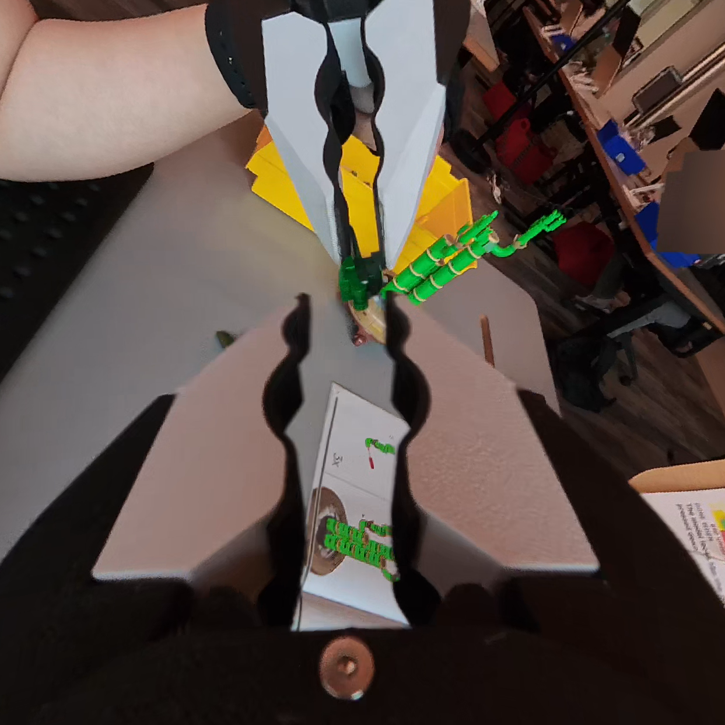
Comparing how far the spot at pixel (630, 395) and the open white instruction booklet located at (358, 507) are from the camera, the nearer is the open white instruction booklet located at (358, 507).
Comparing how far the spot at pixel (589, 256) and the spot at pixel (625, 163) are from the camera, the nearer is the spot at pixel (625, 163).
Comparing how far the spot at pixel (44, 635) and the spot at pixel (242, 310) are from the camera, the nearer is the spot at pixel (44, 635).
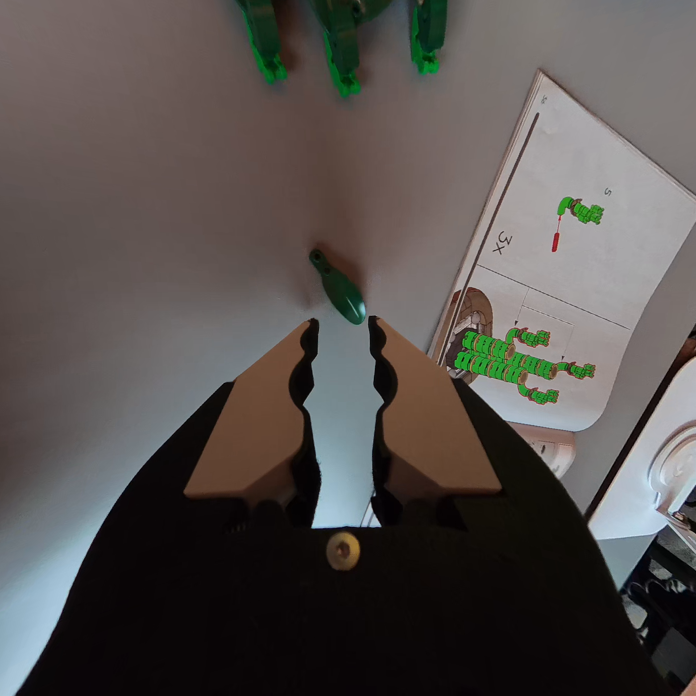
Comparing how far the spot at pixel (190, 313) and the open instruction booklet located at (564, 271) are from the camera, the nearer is the spot at pixel (190, 313).
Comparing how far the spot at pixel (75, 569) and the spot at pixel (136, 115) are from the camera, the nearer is the spot at pixel (136, 115).
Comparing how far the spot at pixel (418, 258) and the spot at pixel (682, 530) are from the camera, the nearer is the spot at pixel (418, 258).
